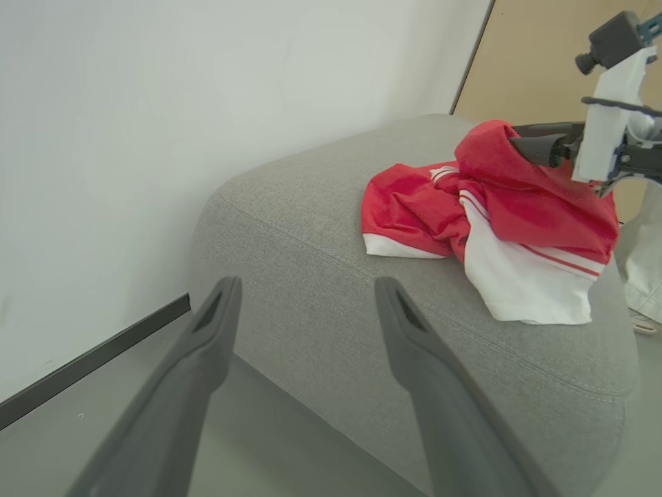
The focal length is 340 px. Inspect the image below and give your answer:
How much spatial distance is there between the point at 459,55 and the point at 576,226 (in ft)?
4.01

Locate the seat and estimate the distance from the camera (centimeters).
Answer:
[302, 228], 38.2 centimeters

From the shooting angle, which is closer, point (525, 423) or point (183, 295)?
point (525, 423)

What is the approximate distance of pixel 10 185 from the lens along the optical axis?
1.070 feet

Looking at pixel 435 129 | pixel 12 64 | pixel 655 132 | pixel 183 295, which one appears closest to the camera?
pixel 655 132

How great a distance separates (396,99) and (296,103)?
0.47 metres

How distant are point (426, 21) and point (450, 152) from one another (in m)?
0.55

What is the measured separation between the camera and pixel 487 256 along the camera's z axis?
1.043 feet

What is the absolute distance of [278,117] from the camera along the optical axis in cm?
63.4

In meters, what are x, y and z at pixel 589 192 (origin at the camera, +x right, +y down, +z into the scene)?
(0.229, -0.050, 0.302)

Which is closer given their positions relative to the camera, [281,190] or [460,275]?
[460,275]

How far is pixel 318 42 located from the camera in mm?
614

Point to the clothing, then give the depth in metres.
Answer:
(418,208), 0.343 metres

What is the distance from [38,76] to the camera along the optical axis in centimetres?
30.3

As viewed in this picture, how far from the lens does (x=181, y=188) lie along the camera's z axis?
1.721 feet

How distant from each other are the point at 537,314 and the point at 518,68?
48.31 inches

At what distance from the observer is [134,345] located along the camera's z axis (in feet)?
1.93

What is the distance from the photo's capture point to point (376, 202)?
38.4cm

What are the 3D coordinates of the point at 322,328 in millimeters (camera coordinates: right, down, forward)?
(-9, 86, 367)
